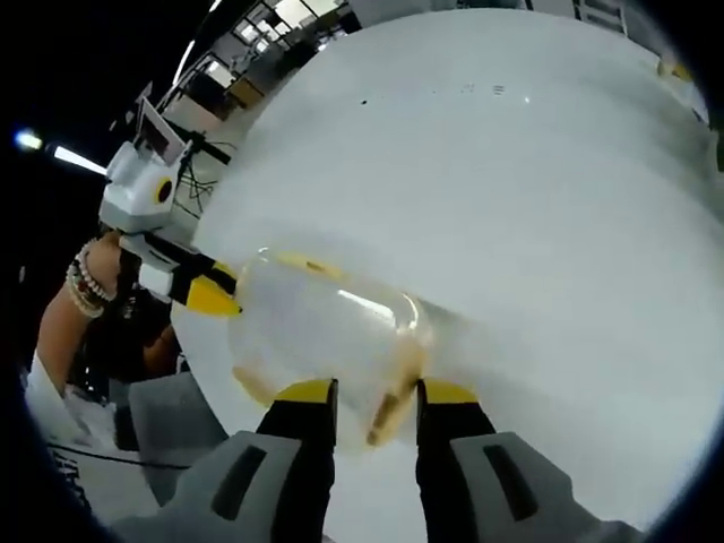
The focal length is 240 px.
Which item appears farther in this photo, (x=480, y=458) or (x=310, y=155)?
(x=310, y=155)

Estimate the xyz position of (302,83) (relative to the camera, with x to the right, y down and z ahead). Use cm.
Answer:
(-20.7, -57.7, 52.5)

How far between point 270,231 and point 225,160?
677mm

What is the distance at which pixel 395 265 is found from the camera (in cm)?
21.4

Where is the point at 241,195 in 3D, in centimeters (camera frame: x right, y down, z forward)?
(-27.3, -16.9, 43.2)

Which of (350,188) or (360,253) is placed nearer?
(360,253)

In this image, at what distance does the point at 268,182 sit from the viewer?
1.253ft

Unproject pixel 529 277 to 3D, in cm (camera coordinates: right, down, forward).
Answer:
(12.1, 0.2, 15.5)

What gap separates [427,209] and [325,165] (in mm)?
178

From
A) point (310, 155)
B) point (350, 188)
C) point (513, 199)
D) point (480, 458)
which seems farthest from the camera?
point (310, 155)

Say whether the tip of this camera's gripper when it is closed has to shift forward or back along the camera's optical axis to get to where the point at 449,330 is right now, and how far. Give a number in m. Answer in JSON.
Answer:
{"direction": "forward", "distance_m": 0.048}

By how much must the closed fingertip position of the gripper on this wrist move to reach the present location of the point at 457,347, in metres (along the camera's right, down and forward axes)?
(0.054, 0.000, 0.041)

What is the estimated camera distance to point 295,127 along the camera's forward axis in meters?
0.409

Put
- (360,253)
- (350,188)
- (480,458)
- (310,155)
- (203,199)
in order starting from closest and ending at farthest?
(480,458) < (360,253) < (350,188) < (310,155) < (203,199)

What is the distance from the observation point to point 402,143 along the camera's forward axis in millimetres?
253

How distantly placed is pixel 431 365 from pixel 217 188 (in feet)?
2.290

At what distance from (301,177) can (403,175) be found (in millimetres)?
173

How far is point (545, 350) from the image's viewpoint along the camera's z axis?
5.30 inches

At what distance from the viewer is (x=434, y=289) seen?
19.1 cm

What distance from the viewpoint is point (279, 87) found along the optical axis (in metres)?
3.033

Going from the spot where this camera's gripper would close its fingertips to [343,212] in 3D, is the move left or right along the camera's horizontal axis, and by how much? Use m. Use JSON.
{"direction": "left", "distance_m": 0.043}

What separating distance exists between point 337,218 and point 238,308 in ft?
0.476

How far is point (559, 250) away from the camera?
146 mm

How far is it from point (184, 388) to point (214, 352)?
0.154m

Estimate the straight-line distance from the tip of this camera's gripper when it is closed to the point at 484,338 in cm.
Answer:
8.1

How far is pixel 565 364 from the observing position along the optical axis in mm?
123

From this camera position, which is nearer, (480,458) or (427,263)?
(480,458)
